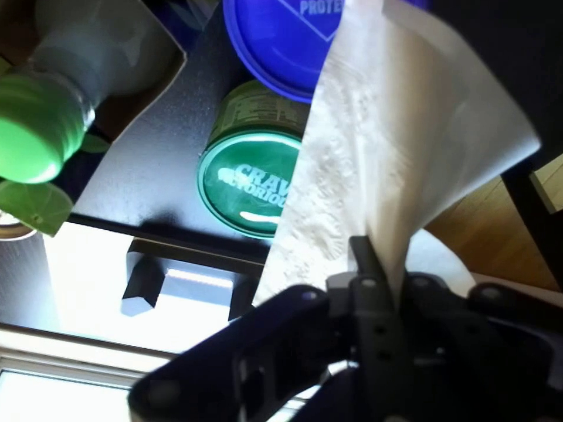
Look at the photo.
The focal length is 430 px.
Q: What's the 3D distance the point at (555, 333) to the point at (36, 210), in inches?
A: 6.0 inches.
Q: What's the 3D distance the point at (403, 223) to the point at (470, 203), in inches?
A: 53.9 inches.
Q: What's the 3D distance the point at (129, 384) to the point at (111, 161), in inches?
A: 38.6 inches.
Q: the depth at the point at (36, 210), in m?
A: 0.140 meters.
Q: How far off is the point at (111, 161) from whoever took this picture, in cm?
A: 33.9 centimeters.
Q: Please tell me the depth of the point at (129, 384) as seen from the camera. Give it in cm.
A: 114.2 centimeters.
